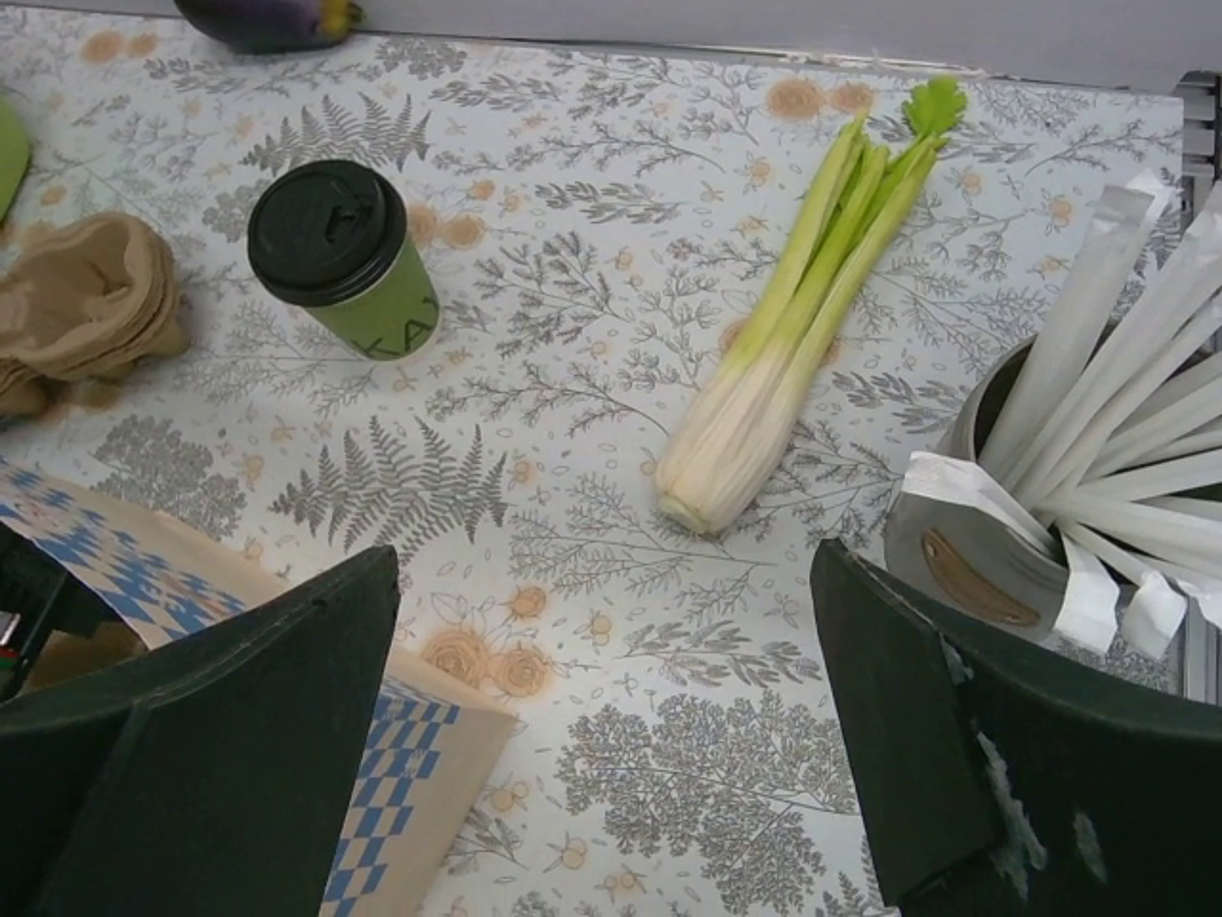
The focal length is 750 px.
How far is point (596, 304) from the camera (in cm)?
50.1
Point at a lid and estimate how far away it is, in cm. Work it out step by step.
Location: (329, 228)
Opposite edges: (253, 269), (398, 196)
Apparent size = √((398 − 253)² + (269 − 196)²) = 162 px
Real size ≈ 8.8 cm
Distance from the camera = focal length × real size ÷ apparent size = 750 × 8.8 ÷ 162 = 40.7 cm
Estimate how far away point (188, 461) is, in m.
0.50
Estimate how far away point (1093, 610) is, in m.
0.22
